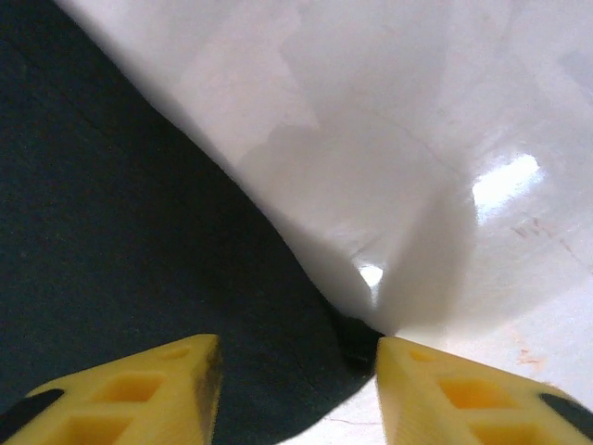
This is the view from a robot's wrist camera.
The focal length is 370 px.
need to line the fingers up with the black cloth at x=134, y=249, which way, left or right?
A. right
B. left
B
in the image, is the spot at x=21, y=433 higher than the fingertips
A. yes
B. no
B
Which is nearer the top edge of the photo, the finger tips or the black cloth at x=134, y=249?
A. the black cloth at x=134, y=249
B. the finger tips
A
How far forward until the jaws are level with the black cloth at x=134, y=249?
0.9 cm.
